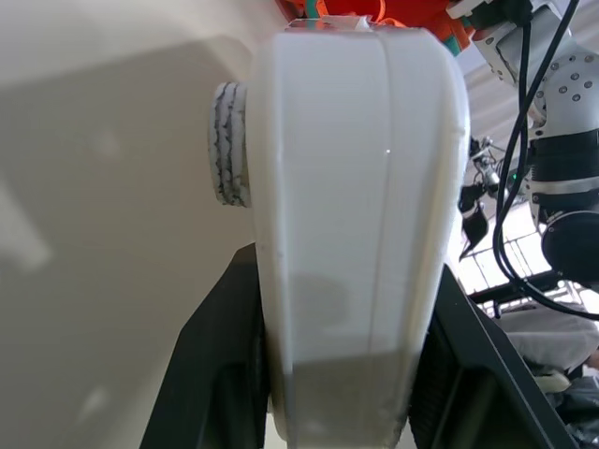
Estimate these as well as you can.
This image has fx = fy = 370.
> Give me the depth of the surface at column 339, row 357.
62 millimeters
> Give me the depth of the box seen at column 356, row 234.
57 millimeters
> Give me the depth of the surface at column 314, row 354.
62 millimeters
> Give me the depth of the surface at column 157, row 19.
167 millimeters
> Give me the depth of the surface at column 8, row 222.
93 millimeters
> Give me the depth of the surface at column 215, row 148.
65 millimeters
